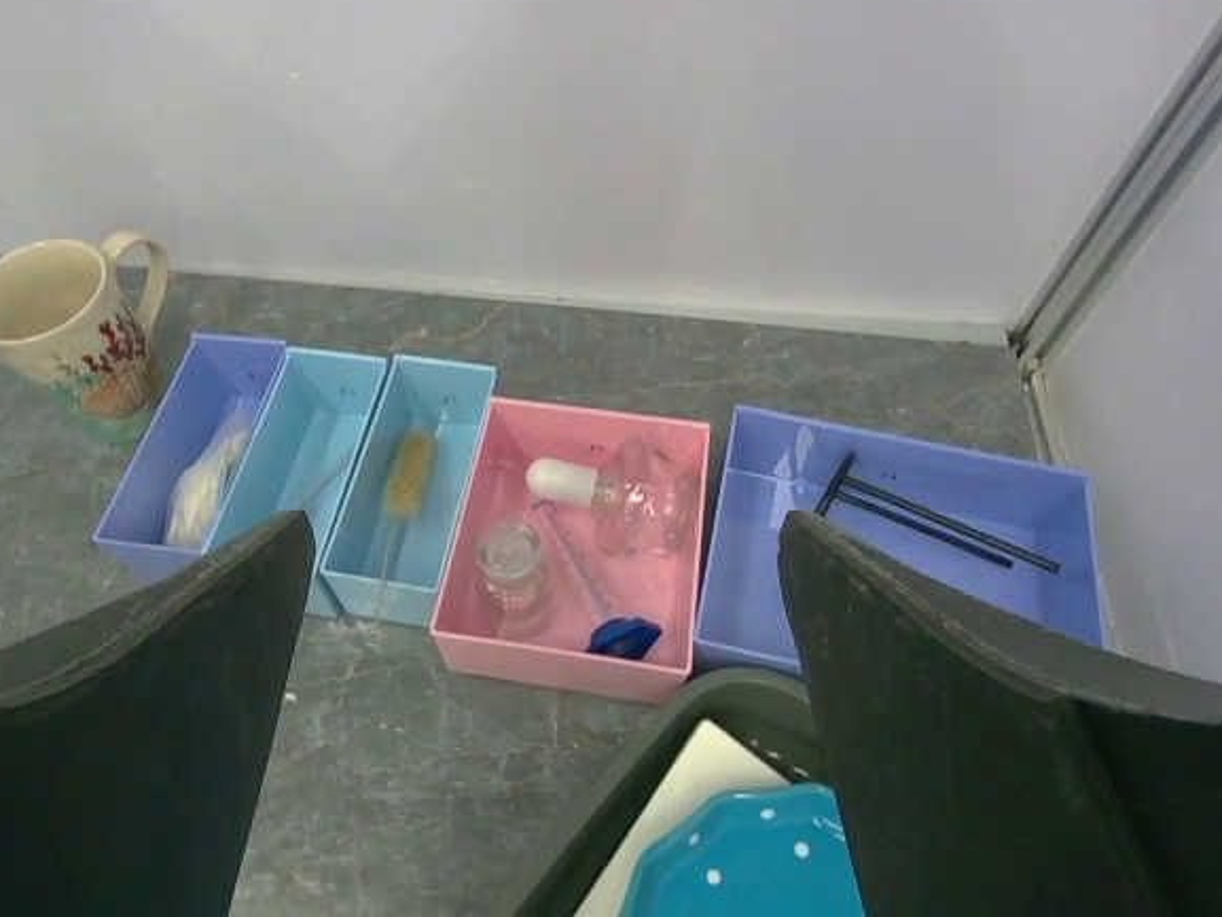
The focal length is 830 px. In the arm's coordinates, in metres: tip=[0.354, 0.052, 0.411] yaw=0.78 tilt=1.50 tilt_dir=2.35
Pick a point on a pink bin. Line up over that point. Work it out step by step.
Pink bin: at (653, 587)
Going straight down, the gripper lands at: (574, 847)
Offset right in the image ≈ 0.055 m
Offset up in the image ≈ 0.162 m
Image right, in the arm's axes = (cos(yaw), sin(yaw)) = (cos(0.78), sin(0.78)) = (0.711, 0.703)
Image up, in the arm's axes = (-sin(yaw), cos(yaw)) = (-0.703, 0.711)
Move = offset right × image right + offset up × image up = 0.055 × (0.711, 0.703) + 0.162 × (-0.703, 0.711) = (-0.075, 0.154) m
Goal = tip + move = (0.354, 0.052) + (-0.075, 0.154) = (0.279, 0.206) m
Distance to move = √((-0.075)² + 0.154²) = 0.171 m
Lined up already (within 0.02 m)? 0.171 ≥ 0.02, so no
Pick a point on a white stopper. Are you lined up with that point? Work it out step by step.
White stopper: at (560, 481)
Going straight down, the gripper lands at: (574, 847)
Offset right in the image ≈ -0.005 m
Offset up in the image ≈ 0.211 m
Image right, in the arm's axes = (cos(yaw), sin(yaw)) = (cos(0.78), sin(0.78)) = (0.711, 0.703)
Image up, in the arm's axes = (-sin(yaw), cos(yaw)) = (-0.703, 0.711)
Move = offset right × image right + offset up × image up = -0.005 × (0.711, 0.703) + 0.211 × (-0.703, 0.711) = (-0.152, 0.147) m
Goal = tip + move = (0.354, 0.052) + (-0.152, 0.147) = (0.202, 0.199) m
Distance to move = √((-0.152)² + 0.147²) = 0.211 m
Lined up (within 0.02 m)? 0.211 ≥ 0.02, so no
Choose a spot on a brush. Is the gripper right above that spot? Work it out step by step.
Brush: at (403, 492)
Going straight down, the gripper lands at: (574, 847)
Offset right in the image ≈ -0.109 m
Offset up in the image ≈ 0.214 m
Image right, in the arm's axes = (cos(yaw), sin(yaw)) = (cos(0.78), sin(0.78)) = (0.711, 0.703)
Image up, in the arm's axes = (-sin(yaw), cos(yaw)) = (-0.703, 0.711)
Move = offset right × image right + offset up × image up = -0.109 × (0.711, 0.703) + 0.214 × (-0.703, 0.711) = (-0.228, 0.076) m
Goal = tip + move = (0.354, 0.052) + (-0.228, 0.076) = (0.126, 0.128) m
Distance to move = √((-0.228)² + 0.076²) = 0.240 m
Lined up (within 0.02 m)? 0.240 ≥ 0.02, so no
